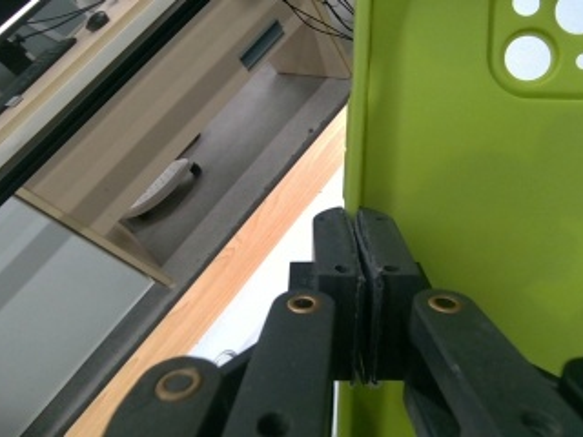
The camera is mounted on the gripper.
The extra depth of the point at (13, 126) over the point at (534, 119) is 101cm.
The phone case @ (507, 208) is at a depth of 10cm.
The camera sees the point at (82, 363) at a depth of 144cm.
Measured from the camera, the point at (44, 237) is 123cm away.
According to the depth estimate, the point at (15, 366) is 130cm from the camera.
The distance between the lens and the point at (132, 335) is 147cm.
